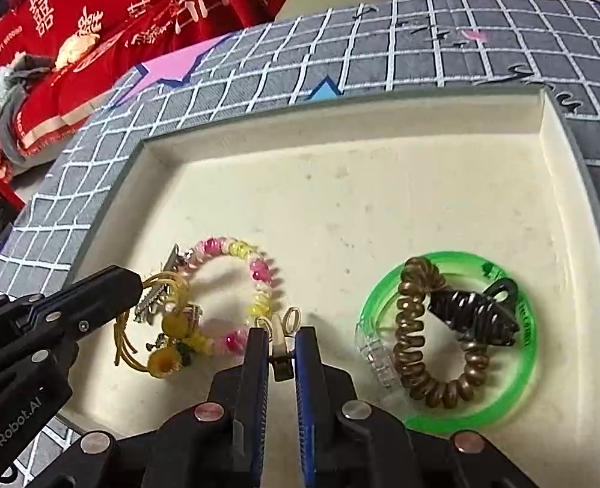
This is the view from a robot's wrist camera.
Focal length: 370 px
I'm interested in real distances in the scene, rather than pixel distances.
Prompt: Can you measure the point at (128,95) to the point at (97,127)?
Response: 6.6 centimetres

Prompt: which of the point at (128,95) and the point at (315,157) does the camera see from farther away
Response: the point at (128,95)

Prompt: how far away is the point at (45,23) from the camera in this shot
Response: 140.8 centimetres

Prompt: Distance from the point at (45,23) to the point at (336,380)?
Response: 229.1 centimetres

